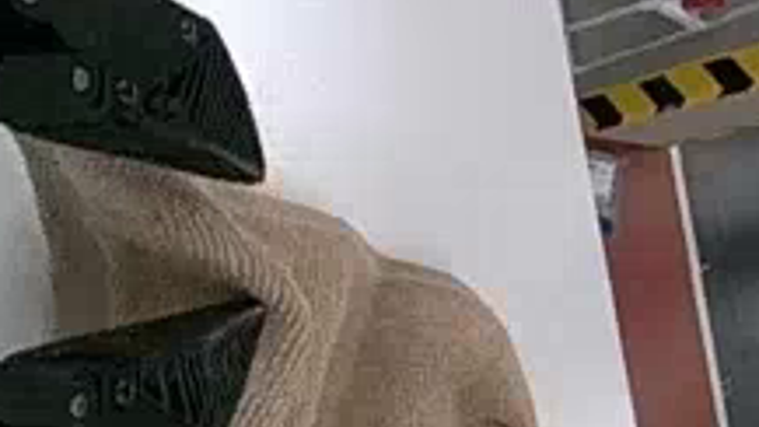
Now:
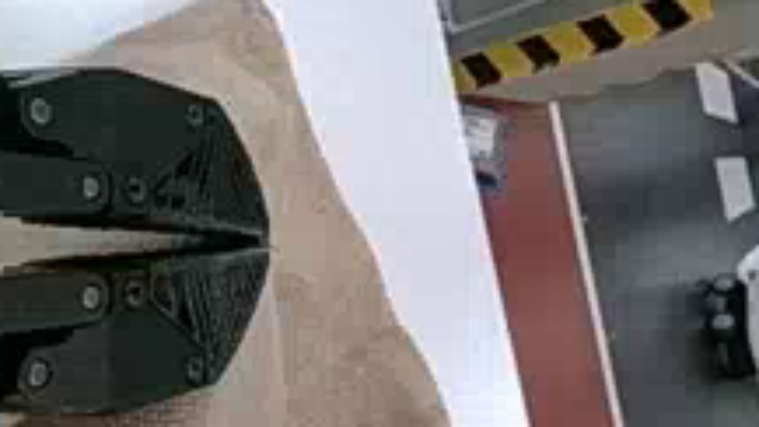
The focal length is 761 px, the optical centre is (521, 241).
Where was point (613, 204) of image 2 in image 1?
[735, 252]
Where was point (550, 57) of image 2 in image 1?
[674, 99]
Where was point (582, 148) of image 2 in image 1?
[703, 193]
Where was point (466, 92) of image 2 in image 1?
[587, 131]
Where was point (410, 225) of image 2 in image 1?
[531, 289]
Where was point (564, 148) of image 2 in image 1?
[684, 193]
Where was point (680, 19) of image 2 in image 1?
out of view
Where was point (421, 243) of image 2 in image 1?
[542, 309]
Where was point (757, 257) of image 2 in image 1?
out of view
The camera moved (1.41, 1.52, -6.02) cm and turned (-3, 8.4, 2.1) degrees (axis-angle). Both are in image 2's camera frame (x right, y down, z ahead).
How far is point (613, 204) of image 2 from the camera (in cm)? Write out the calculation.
In image 1: (735, 252)
Lens distortion: small
With the camera's turn undone = (735, 252) rotated by (3, -8.4, -2.1) degrees = (618, 207)
Shift in x = 618 − 613 = 5 px, too small to triangulate
Depth by eye ≈ 366.8 cm
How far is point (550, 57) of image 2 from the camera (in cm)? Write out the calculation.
In image 1: (674, 99)
Lens distortion: small
With the camera's turn undone = (674, 99) rotated by (3, -8.4, -2.1) degrees = (556, 57)
Shift in x = 556 − 550 = 6 px, too small to triangulate
Depth by eye ≈ 218.7 cm
